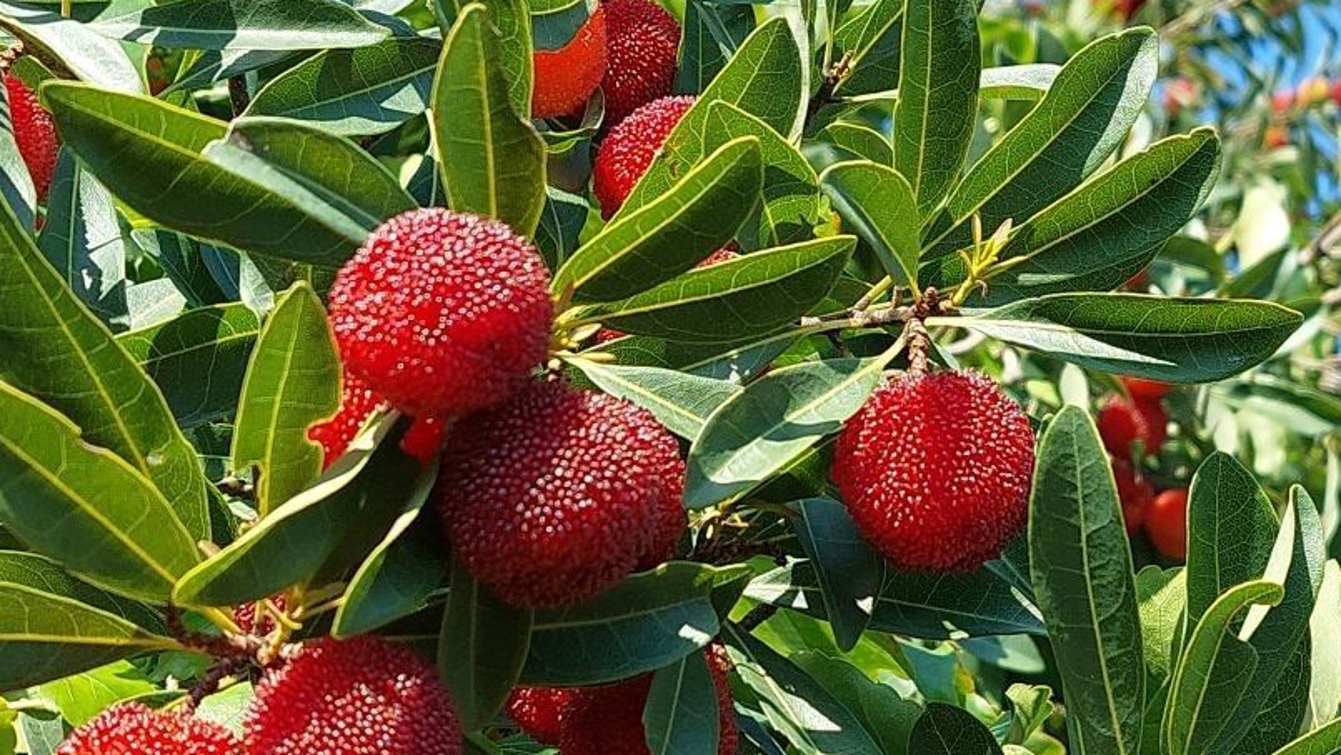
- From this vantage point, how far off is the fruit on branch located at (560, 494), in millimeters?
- 287 mm
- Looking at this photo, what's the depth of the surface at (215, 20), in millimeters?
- 357 mm
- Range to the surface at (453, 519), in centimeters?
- 29.1 cm
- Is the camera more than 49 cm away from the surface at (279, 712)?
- no
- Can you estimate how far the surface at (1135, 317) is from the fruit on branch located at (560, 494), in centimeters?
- 8.8 cm
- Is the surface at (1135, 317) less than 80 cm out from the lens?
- yes
